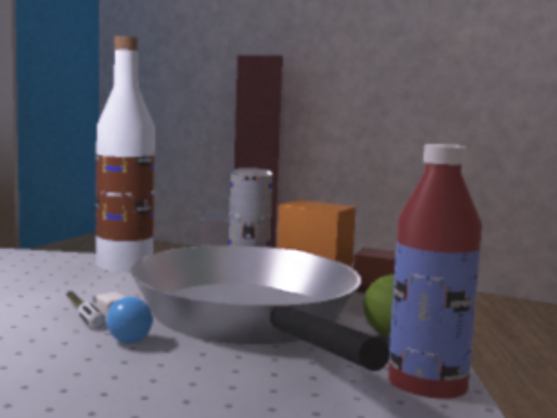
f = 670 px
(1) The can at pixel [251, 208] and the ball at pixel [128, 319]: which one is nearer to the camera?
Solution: ball
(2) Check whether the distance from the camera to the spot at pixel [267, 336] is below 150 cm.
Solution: Yes
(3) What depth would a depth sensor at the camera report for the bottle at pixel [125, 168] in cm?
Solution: 82.6
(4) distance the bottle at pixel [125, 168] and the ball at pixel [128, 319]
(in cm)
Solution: 29.1
